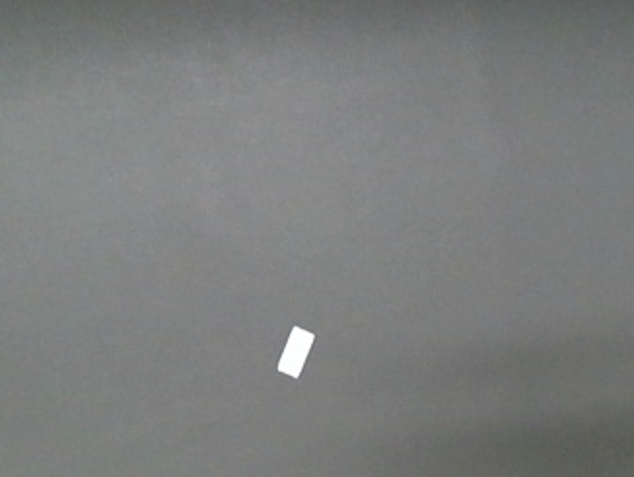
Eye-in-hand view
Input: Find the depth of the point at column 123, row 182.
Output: 582 millimetres.
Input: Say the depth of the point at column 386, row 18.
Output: 557 millimetres.
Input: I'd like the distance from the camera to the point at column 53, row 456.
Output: 602 millimetres.
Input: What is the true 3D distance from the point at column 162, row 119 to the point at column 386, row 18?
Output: 182 millimetres.
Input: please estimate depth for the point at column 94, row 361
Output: 593 millimetres.
